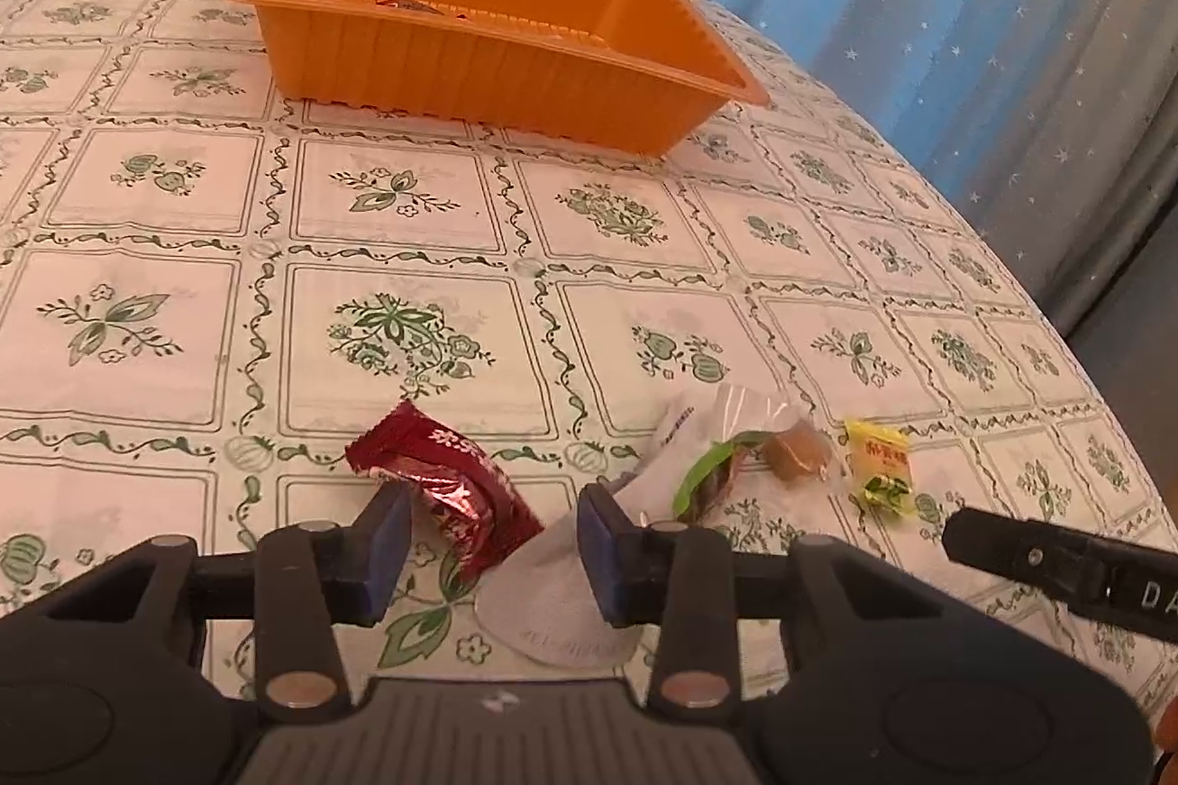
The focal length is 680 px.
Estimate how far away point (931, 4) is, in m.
0.73
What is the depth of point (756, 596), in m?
0.09
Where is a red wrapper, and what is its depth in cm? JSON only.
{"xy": [473, 502], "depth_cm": 16.5}
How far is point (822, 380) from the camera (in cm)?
26.4
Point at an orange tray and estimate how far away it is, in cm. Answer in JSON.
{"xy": [378, 26], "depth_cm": 27.2}
